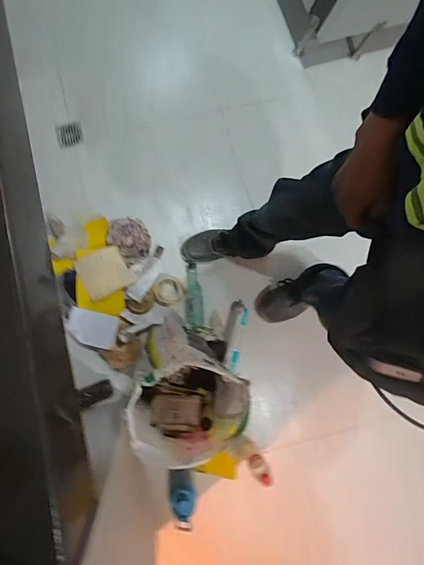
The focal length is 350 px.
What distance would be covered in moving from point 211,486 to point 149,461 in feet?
1.730

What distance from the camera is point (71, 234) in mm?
1201

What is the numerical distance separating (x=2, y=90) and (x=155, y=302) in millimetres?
839

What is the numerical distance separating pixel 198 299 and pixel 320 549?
0.896 meters

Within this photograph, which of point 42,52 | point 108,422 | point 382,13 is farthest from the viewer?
point 42,52

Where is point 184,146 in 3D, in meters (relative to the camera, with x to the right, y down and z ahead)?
(-0.120, -0.573, 1.353)

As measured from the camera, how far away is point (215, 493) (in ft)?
4.222

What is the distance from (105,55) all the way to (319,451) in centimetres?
190.2

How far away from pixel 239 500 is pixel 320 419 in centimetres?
37.8

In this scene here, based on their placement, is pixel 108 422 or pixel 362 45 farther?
pixel 362 45

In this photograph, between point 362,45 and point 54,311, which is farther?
point 362,45

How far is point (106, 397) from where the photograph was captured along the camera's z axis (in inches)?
48.35

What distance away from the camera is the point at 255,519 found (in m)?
1.366

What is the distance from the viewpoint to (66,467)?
0.713m

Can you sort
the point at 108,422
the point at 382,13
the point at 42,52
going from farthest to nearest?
the point at 42,52 > the point at 382,13 > the point at 108,422

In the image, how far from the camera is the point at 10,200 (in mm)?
822

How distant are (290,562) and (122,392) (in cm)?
76.4

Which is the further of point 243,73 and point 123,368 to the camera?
point 243,73

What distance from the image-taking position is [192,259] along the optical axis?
4.215 ft

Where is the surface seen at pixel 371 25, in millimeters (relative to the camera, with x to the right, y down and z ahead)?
(573, -948, 1228)

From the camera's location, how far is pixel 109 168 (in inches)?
50.63

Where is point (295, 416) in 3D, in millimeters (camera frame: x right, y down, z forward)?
(255, 424, 1365)

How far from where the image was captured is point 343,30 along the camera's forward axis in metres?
1.218
